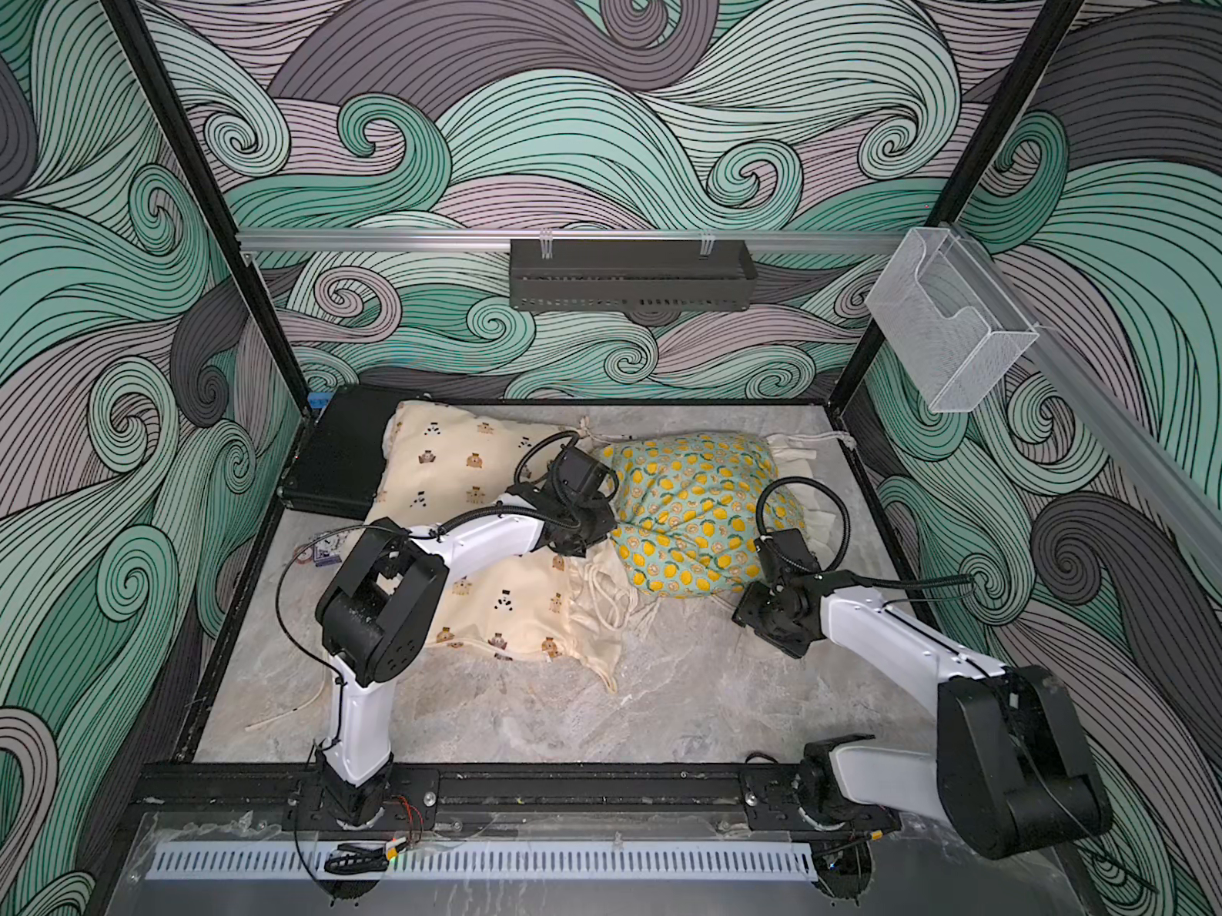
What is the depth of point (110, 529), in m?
0.73
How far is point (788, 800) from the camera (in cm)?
73.9
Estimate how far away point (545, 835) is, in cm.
73.0
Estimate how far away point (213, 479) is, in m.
0.95
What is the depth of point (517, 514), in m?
0.65
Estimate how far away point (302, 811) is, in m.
0.74
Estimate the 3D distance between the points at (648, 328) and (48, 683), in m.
1.07
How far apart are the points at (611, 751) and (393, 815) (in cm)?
30.2
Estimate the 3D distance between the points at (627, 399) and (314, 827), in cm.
95.4
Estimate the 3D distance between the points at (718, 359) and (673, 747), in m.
0.76
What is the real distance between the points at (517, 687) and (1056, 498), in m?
0.79
